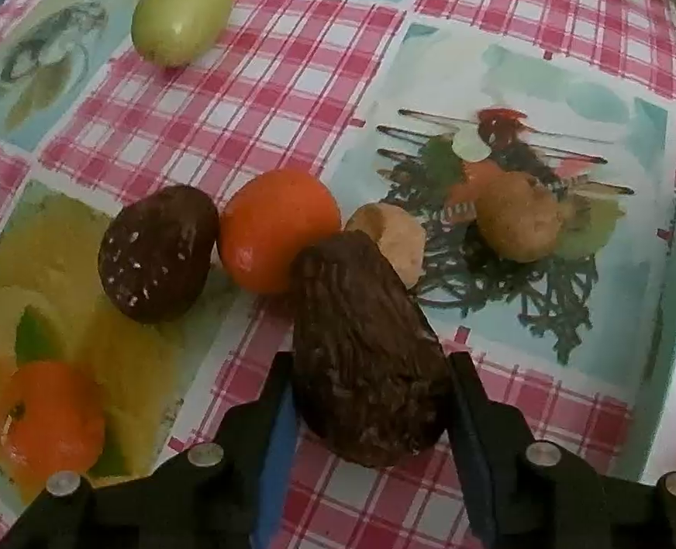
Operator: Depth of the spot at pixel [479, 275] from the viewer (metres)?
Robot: 0.14 metres
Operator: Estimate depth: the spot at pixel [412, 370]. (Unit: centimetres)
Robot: 10 centimetres
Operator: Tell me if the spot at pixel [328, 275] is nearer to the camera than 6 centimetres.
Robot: No
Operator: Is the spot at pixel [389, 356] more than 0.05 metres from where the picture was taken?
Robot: Yes
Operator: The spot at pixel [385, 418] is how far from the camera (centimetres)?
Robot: 10 centimetres
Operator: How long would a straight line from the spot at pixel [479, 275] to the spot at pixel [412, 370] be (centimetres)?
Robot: 5 centimetres
